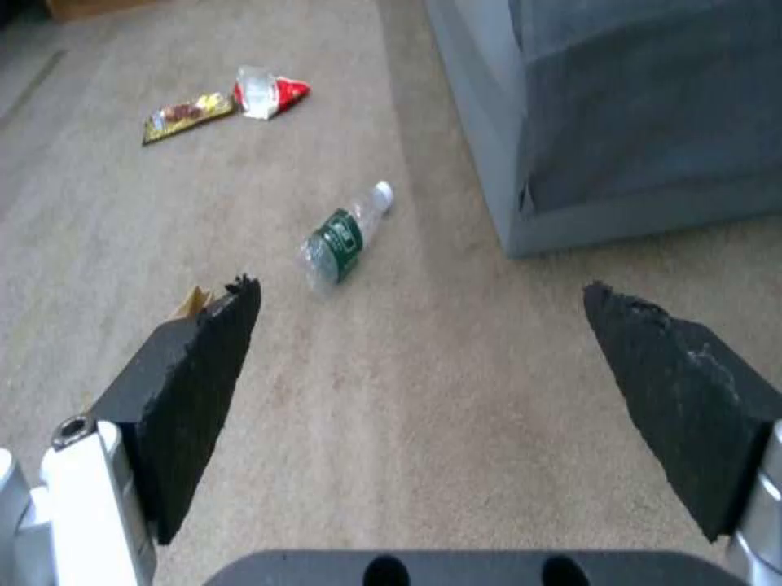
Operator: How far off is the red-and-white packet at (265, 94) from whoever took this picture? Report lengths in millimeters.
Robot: 848 millimeters
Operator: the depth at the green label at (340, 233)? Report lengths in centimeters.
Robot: 55.1 centimeters
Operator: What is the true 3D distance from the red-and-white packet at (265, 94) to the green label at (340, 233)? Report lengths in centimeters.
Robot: 44.2 centimeters
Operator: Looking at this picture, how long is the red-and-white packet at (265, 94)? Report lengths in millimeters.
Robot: 134 millimeters
